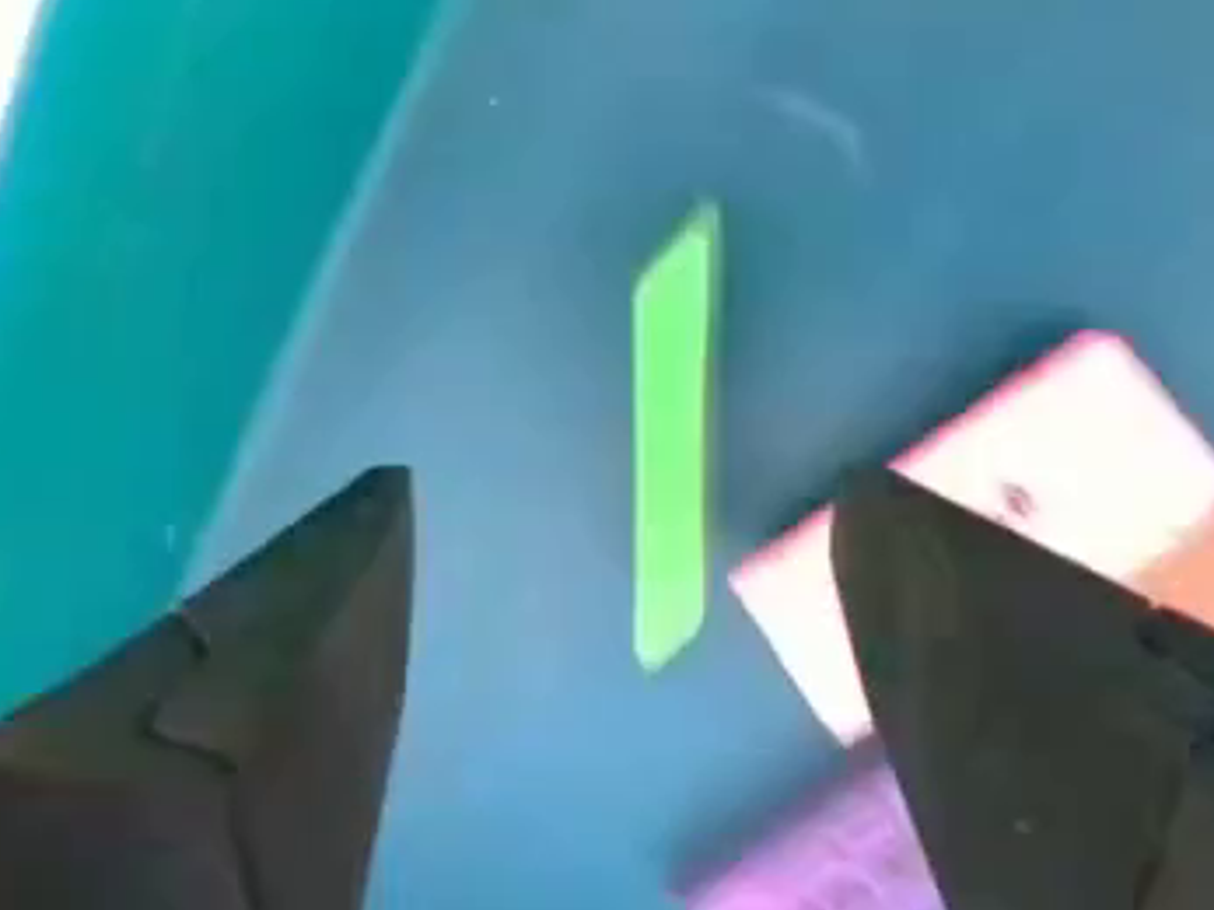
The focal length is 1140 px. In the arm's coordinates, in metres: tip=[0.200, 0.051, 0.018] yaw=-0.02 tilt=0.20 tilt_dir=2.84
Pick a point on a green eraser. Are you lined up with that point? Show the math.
Green eraser: at (676, 435)
Spot straight below the gripper: (645, 466)
Error right in the picture ~ 0.004 m
Error up in the picture ~ 0.004 m
Picture right, in the arm's axes = (cos(yaw), sin(yaw)) = (cos(-0.02), sin(-0.02)) = (1.000, -0.020)
Picture up, in the arm's axes = (-sin(yaw), cos(yaw)) = (0.020, 1.000)
Move = error right * picture right + error up * picture up = 0.004 * (1.000, -0.020) + 0.004 * (0.020, 1.000) = (0.004, 0.004) m
New position = tip + move = (0.200, 0.051) + (0.004, 0.004) = (0.204, 0.055) m
Distance to move = sqrt(0.004**2 + 0.004**2) = 0.006 m
Lined up (within 0.02 m)? 0.006 < 0.02, so yes
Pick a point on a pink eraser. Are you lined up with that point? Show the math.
Pink eraser: at (1037, 498)
Spot straight below the gripper: (645, 466)
Error right in the picture ~ 0.041 m
Error up in the picture ~ -0.002 m
Picture right, in the arm's axes = (cos(yaw), sin(yaw)) = (cos(-0.02), sin(-0.02)) = (1.000, -0.020)
Picture up, in the arm's axes = (-sin(yaw), cos(yaw)) = (0.020, 1.000)
Move = error right * picture right + error up * picture up = 0.041 * (1.000, -0.020) + (-0.002) * (0.020, 1.000) = (0.041, -0.003) m
New position = tip + move = (0.200, 0.051) + (0.041, -0.003) = (0.241, 0.048) m
Distance to move = sqrt(0.041**2 + (-0.003)**2) = 0.041 m
Lined up (within 0.02 m)? 0.041 >= 0.02, so no
